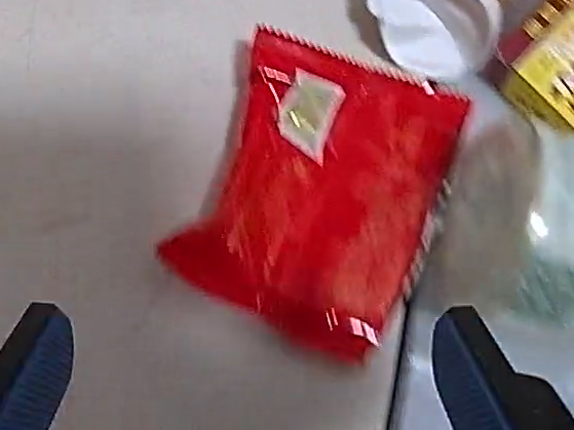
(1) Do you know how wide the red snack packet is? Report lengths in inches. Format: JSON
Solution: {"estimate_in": 2.8}
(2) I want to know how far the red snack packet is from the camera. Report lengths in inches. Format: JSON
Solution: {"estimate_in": 8.2}
